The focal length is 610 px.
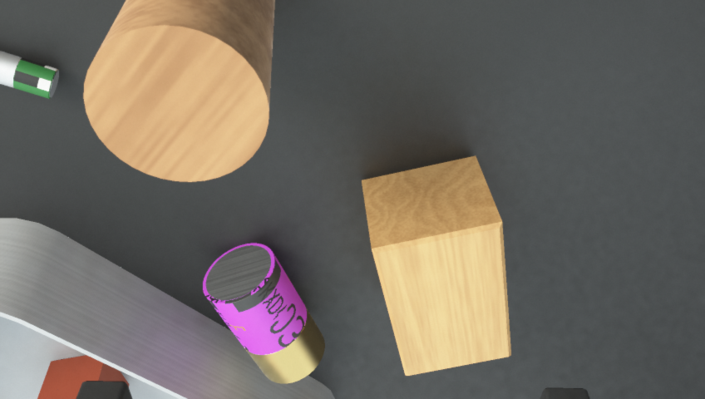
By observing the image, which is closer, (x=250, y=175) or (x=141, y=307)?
(x=250, y=175)

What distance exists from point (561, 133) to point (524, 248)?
0.208 ft

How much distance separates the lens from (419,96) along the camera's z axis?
22.7cm

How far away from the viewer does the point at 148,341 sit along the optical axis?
259 millimetres

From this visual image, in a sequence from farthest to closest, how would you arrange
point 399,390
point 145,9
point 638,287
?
point 399,390, point 638,287, point 145,9

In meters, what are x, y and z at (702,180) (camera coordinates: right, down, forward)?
(0.153, -0.008, 0.265)

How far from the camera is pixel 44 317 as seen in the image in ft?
0.745

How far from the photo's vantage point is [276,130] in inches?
9.12

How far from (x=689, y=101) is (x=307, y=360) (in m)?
0.193

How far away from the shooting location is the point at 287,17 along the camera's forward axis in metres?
0.204

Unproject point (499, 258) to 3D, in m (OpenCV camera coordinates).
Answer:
(0.054, 0.022, 0.224)

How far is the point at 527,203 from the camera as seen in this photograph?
0.871 feet

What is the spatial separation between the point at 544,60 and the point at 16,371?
0.947 feet

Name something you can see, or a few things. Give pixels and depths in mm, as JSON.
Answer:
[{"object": "battery", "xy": [264, 312], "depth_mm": 250}, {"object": "cylinder", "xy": [184, 86], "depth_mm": 129}, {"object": "block", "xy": [441, 264], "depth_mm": 223}]

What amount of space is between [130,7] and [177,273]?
16.3 centimetres

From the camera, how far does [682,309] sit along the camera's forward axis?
1.056ft

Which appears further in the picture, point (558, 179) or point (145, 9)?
point (558, 179)

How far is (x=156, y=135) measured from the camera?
136 millimetres
